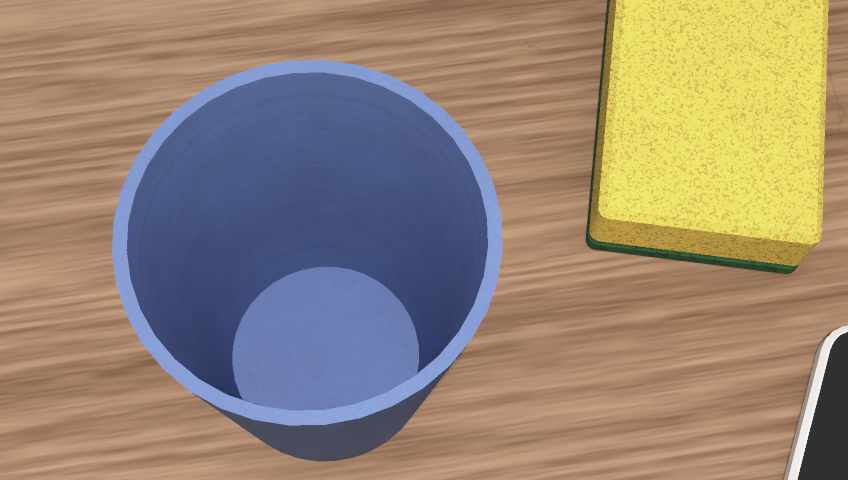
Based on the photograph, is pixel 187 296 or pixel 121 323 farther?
pixel 121 323

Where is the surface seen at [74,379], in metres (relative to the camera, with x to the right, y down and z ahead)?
(-0.094, 0.037, 0.376)

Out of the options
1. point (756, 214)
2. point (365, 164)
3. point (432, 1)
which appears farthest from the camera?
point (432, 1)

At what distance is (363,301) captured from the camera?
381 mm

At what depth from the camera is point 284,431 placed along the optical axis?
0.290 meters

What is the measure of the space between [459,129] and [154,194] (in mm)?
67

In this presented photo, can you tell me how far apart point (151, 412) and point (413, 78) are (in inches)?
4.80

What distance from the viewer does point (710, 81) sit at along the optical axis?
381mm

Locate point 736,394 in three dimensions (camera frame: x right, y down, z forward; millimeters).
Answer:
(85, 42, 379)

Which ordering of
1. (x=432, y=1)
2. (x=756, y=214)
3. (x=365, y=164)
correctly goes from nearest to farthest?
(x=365, y=164), (x=756, y=214), (x=432, y=1)

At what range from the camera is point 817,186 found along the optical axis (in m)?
0.371

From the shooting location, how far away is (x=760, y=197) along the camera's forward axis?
370 mm

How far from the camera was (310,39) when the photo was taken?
1.354 ft

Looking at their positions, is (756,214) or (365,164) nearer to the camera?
(365,164)

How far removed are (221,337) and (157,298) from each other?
0.061 meters

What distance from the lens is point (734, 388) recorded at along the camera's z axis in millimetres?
380

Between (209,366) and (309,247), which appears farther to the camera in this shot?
(309,247)

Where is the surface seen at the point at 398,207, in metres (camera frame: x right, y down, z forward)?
(-0.006, -0.008, 0.341)

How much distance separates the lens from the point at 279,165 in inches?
13.10

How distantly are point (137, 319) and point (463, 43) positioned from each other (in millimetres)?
167

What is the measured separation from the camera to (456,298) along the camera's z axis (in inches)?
12.70

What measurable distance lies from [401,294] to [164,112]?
0.090m

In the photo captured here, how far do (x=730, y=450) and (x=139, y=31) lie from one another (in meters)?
0.207
